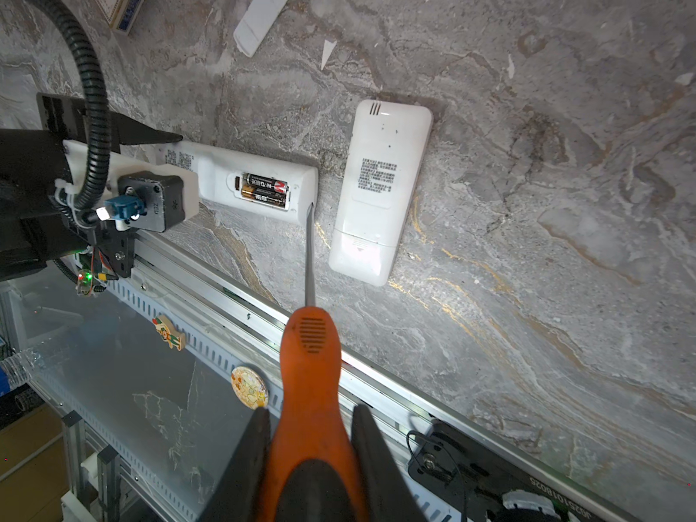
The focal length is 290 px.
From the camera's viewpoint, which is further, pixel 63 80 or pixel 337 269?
pixel 63 80

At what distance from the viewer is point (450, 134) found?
0.22m

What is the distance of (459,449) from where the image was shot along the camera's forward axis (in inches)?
11.31

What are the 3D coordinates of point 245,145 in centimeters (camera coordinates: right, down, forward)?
(-9.9, -10.3, 26.5)

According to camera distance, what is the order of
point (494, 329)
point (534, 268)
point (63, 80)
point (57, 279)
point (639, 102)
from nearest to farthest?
point (639, 102) → point (534, 268) → point (494, 329) → point (63, 80) → point (57, 279)

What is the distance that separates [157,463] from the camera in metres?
0.49

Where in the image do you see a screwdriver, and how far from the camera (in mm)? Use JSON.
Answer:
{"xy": [311, 352], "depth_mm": 95}

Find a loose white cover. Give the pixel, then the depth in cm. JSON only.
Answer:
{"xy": [258, 20], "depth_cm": 22.8}

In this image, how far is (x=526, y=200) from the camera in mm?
214

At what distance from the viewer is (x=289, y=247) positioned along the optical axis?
0.28 m

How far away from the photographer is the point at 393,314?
268mm

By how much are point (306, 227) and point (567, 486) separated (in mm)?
286

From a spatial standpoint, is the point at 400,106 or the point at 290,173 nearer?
the point at 400,106

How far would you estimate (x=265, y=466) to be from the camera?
7.2cm

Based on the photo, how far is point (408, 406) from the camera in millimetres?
291

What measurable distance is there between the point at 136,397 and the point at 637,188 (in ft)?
2.12

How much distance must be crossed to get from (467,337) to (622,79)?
17.6cm

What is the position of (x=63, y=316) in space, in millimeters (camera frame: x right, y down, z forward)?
(-533, 99, 474)

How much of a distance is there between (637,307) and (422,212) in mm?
142
